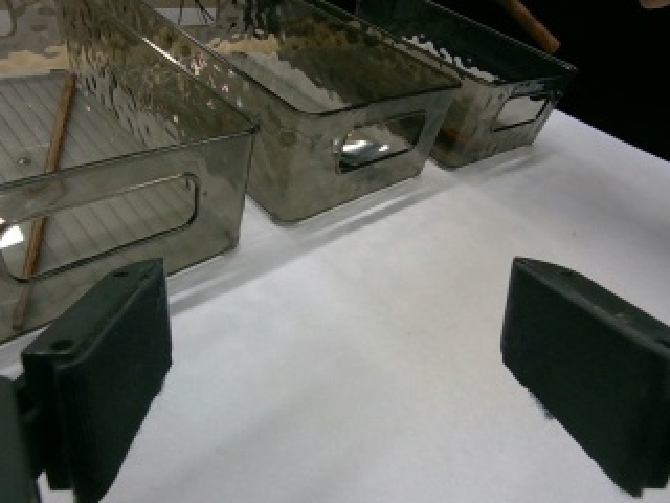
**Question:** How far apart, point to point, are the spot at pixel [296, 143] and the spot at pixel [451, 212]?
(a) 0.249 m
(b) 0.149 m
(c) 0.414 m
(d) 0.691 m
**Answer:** (b) 0.149 m

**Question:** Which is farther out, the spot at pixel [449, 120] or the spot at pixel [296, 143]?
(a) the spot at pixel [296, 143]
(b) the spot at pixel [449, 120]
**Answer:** (b) the spot at pixel [449, 120]

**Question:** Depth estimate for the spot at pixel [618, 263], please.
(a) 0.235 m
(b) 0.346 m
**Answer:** (b) 0.346 m

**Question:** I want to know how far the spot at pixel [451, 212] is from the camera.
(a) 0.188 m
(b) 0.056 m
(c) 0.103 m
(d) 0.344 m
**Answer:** (d) 0.344 m

